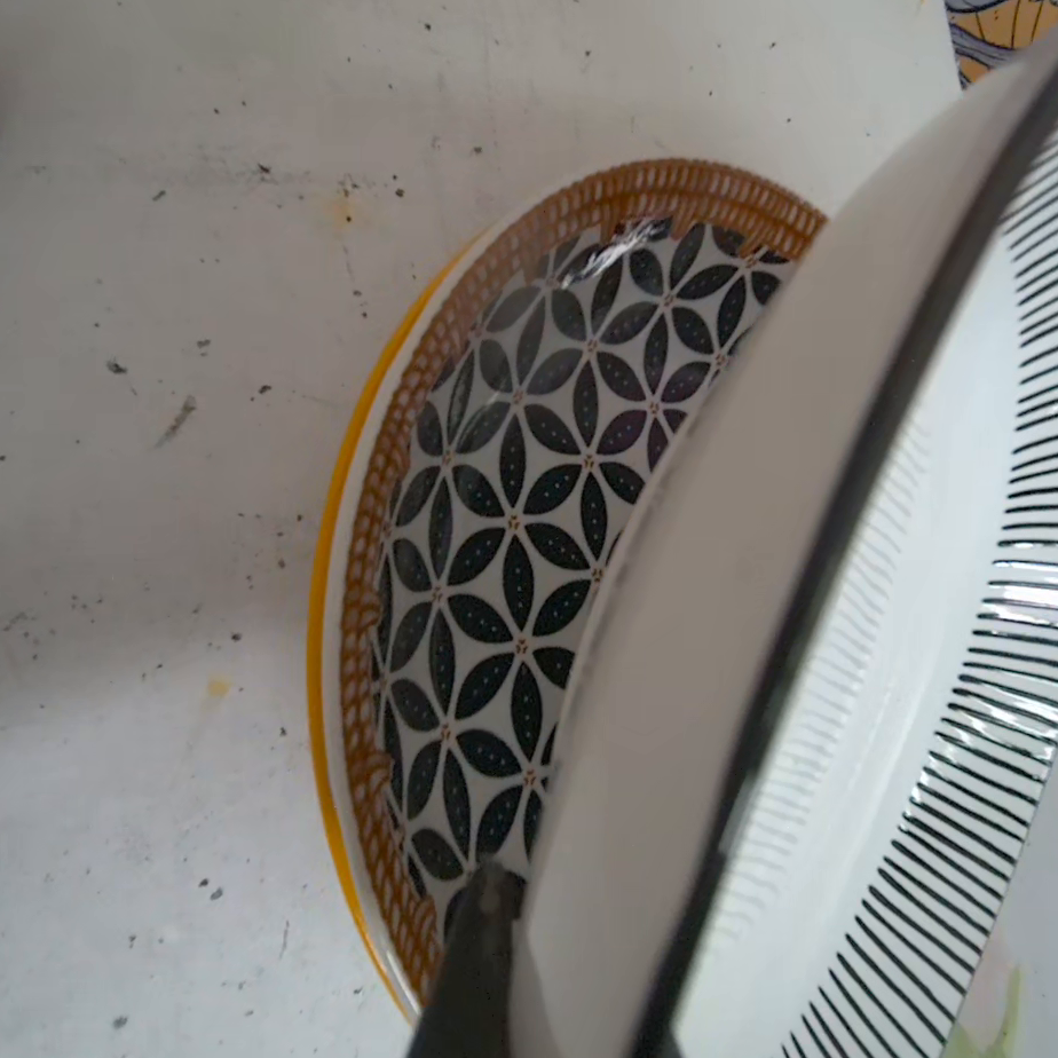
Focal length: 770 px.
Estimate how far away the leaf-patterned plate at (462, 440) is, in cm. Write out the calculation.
Physical span: about 14.9 cm
Edges: (336, 863), (659, 160)
Span in pixels = sqrt((659 - 336)^2 + (863 - 160)^2) = 774 px
Depth = focal length * physical span / span in pixels = 770 * 14.9 / 774 = 14.8 cm
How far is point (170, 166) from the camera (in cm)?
16.1
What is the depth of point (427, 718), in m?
0.140
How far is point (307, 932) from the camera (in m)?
0.156
